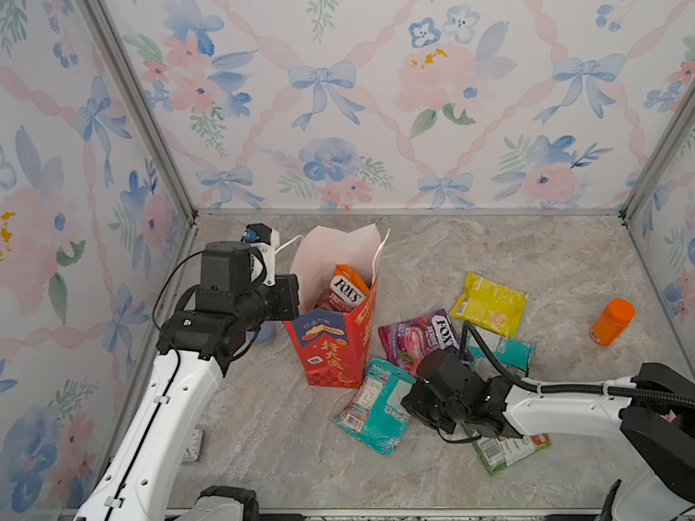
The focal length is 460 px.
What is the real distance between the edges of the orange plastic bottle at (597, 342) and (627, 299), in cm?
11.0
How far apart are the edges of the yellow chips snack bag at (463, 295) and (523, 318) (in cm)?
13.9
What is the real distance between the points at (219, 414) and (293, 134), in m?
0.636
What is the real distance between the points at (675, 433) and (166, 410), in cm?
50.9
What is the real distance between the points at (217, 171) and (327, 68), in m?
0.401
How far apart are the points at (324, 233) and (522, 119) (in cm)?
55.9
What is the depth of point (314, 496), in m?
0.800
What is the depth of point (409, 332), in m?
0.972
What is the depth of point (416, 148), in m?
1.117
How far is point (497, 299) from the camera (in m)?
1.022
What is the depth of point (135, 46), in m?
0.918
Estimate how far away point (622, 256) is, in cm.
114.1
